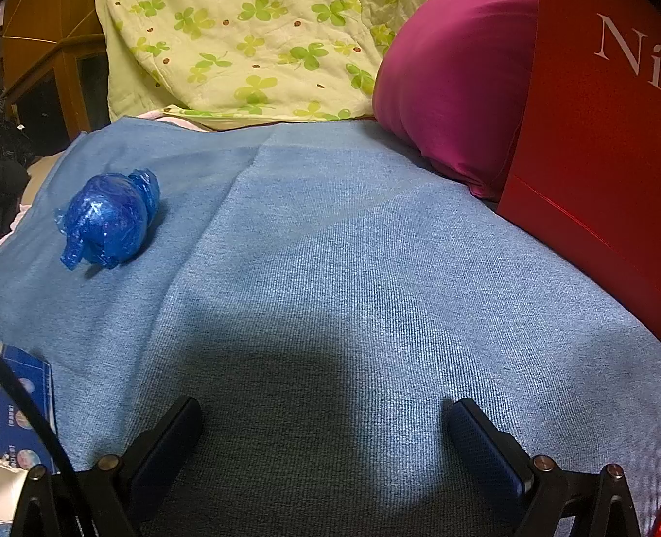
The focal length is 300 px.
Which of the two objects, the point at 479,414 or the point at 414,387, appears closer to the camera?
the point at 479,414

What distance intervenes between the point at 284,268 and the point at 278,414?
8.3 centimetres

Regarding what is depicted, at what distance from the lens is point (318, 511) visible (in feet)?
0.24

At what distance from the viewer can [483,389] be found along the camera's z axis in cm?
10.6

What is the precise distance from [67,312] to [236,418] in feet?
0.52

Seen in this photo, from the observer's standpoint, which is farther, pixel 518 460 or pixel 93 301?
pixel 93 301

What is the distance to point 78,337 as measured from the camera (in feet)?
0.42

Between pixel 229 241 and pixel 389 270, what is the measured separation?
101 millimetres

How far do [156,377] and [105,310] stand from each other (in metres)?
0.07

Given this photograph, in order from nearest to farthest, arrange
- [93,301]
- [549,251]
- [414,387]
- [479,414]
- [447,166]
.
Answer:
[479,414]
[414,387]
[93,301]
[549,251]
[447,166]

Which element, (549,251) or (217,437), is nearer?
(217,437)

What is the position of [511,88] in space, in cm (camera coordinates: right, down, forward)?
(15.1, -16.0, 18.6)

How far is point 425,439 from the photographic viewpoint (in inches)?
3.60

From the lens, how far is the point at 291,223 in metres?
0.20

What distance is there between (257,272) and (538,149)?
204mm

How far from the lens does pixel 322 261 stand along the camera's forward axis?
168 mm

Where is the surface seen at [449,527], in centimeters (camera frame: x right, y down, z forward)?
(4.1, 8.2, 6.4)

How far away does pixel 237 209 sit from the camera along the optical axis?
0.710ft

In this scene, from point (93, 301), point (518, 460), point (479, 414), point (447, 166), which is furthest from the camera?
point (447, 166)

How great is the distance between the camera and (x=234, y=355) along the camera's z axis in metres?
0.12

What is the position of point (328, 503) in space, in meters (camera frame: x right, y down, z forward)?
(0.000, 0.075, 0.074)

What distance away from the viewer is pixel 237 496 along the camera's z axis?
74mm

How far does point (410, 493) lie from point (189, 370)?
101mm
